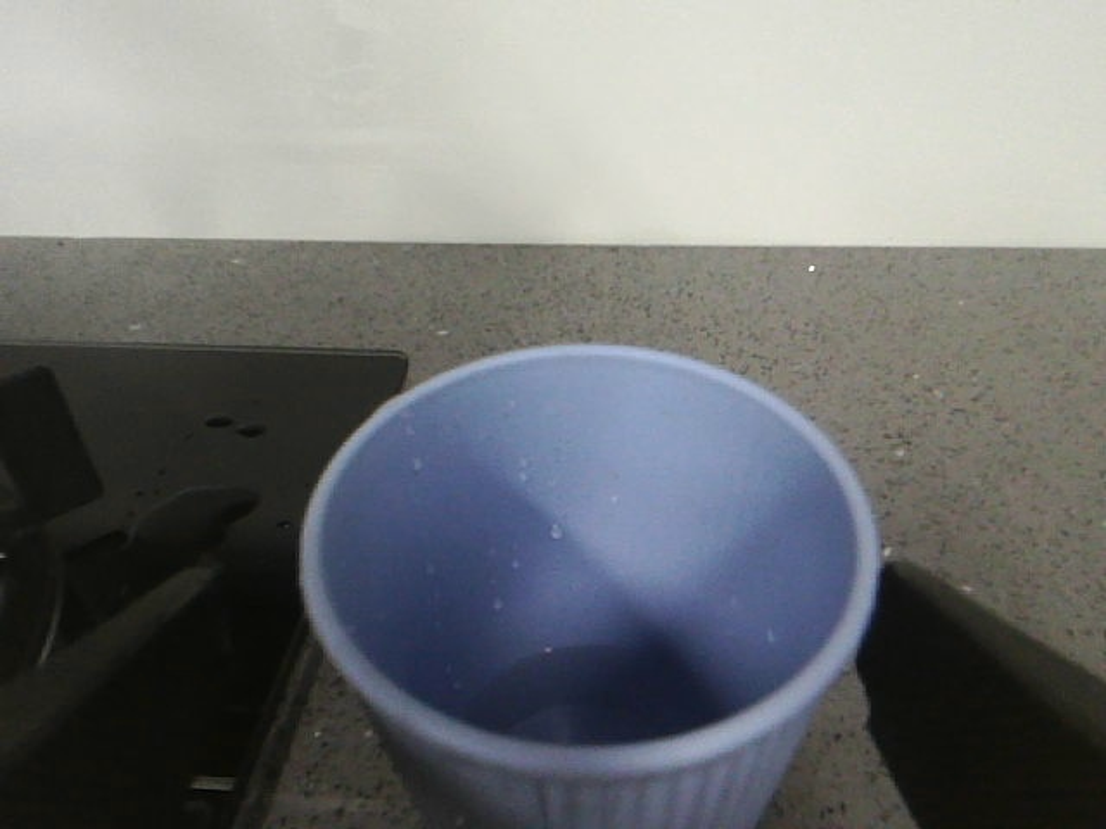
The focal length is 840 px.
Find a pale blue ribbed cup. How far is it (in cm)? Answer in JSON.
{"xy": [593, 560], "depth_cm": 15.5}
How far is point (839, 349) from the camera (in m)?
0.337
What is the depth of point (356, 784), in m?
0.202
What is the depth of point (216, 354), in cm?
33.8
